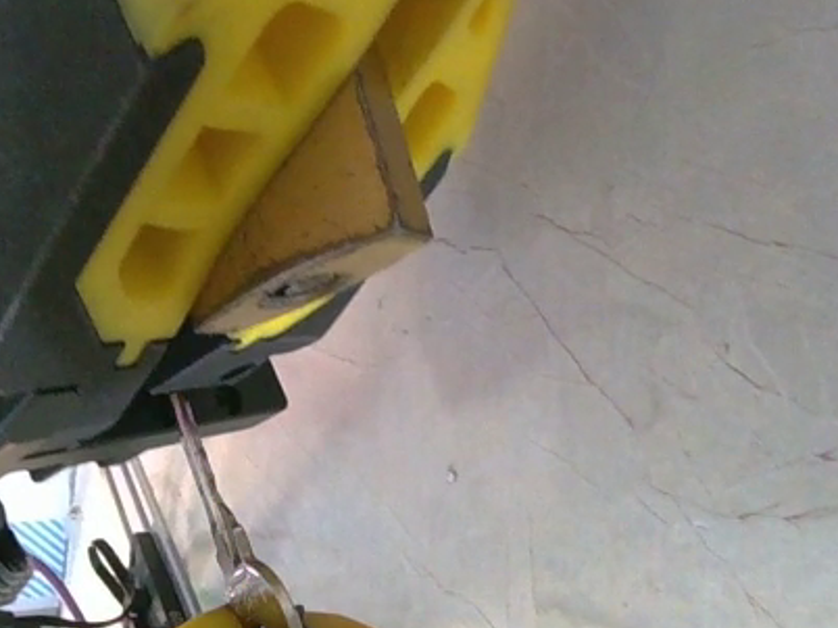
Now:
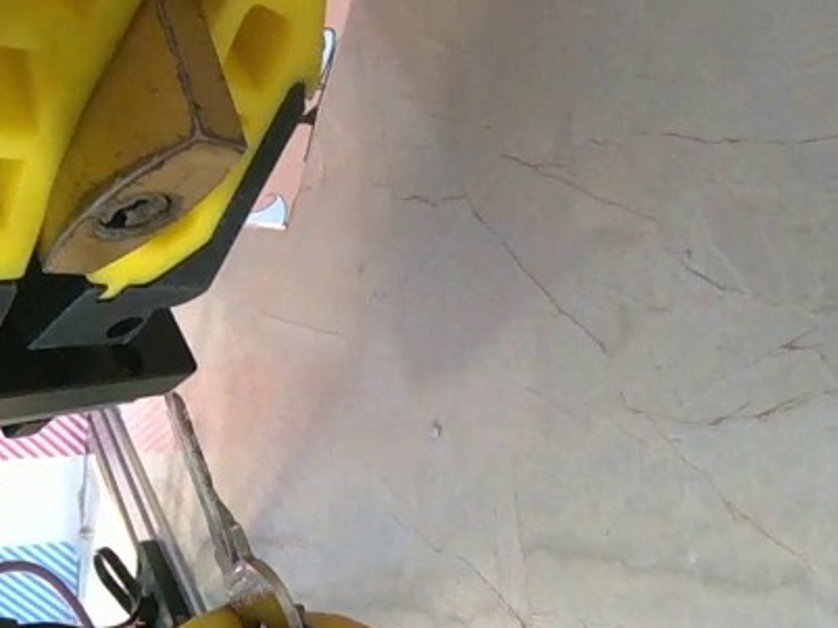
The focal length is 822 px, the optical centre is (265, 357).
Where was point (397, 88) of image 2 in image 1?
hidden
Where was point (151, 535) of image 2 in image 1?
[145, 527]
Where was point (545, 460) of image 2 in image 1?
[563, 523]
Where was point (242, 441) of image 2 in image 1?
[246, 450]
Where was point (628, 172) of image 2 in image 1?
[669, 255]
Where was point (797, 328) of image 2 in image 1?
[833, 440]
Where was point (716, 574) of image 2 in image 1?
out of view
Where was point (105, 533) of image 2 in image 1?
[99, 523]
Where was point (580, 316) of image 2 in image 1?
[609, 389]
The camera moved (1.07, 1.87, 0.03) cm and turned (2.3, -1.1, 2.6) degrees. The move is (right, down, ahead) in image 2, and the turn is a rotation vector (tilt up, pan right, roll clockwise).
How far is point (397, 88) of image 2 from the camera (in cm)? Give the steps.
Match in image 1: hidden, so can't triangulate
Depth ≈ 23.4 cm
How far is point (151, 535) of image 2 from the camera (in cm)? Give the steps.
Match in image 1: (145, 527)
Lens distortion: small
Without the rotation = (145, 527) rotated by (-2.3, 1.1, -2.6) degrees = (169, 566)
Disparity in y = 566 - 535 = 31 px
Pixels from centre = 566 - 357 = 209 px
Depth = (focal length · move down - pixels from centre · move ahead) / disparity = (822 · 1.87 - 209 · 0.03) / 31 = (1537.14 - 6.27) / 31 = 1530.87 / 31 = 49.4 cm
